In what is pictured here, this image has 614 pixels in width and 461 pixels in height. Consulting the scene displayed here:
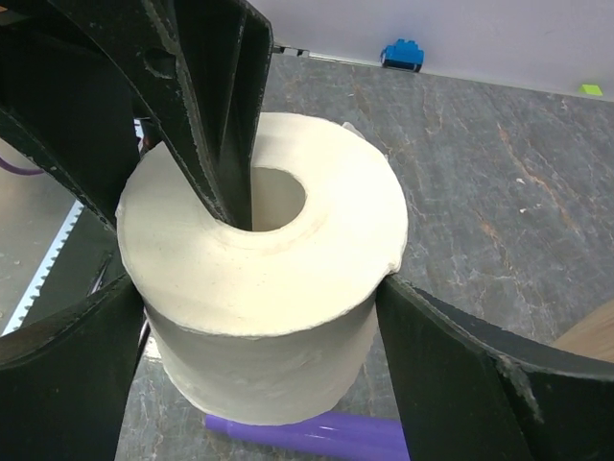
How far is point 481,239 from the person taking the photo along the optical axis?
18.94 inches

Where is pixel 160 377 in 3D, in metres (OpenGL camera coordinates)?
(-0.131, -0.131, -0.357)

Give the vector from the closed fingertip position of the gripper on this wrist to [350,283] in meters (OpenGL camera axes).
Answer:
(0.029, 0.001, 0.020)

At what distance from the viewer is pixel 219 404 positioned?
150 millimetres

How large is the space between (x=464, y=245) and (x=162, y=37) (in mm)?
439

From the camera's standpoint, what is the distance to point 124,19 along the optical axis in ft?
0.283

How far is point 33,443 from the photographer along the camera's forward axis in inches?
2.78

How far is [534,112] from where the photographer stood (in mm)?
614

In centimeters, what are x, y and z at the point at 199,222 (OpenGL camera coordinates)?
(-3.8, 0.3, -14.3)

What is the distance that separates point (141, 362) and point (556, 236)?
1.527 ft

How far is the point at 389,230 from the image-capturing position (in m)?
0.145

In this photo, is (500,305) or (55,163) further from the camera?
(500,305)

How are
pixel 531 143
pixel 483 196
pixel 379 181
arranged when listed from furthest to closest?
pixel 531 143, pixel 483 196, pixel 379 181

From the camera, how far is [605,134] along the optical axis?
1.978ft

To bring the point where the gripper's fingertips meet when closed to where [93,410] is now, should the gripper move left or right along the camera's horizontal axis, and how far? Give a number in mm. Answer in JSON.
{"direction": "left", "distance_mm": 36}

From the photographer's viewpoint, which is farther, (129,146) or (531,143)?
(531,143)

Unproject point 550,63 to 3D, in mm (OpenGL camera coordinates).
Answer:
(380, 262, -688)

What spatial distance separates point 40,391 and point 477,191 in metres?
0.520

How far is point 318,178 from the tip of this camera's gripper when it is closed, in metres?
0.044

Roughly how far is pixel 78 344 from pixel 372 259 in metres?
0.088

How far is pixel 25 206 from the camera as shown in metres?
0.431

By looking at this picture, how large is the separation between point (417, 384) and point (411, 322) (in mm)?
16

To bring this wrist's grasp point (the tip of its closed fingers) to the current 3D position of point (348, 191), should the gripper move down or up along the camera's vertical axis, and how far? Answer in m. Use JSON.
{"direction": "up", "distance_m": 0.032}

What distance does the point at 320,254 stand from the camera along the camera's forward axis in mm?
136

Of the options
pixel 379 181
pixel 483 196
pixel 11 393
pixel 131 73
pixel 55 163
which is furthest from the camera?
pixel 483 196

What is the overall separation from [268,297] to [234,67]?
0.240ft

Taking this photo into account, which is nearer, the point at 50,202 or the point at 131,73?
the point at 131,73
